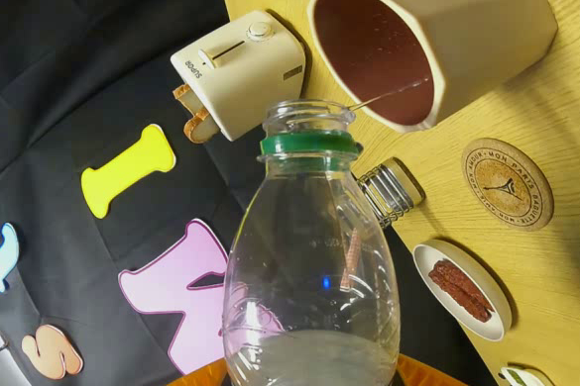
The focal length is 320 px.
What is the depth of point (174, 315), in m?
0.654
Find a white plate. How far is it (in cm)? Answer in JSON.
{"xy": [434, 249], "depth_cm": 38.6}
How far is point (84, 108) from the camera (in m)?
0.720
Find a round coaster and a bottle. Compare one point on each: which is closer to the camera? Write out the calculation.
Round coaster: at (505, 178), depth ~ 21.8 cm
Bottle: at (311, 322), depth ~ 8.7 cm
Comparison: 8.7 < 21.8
Closer to the camera: bottle
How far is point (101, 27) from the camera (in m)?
0.541
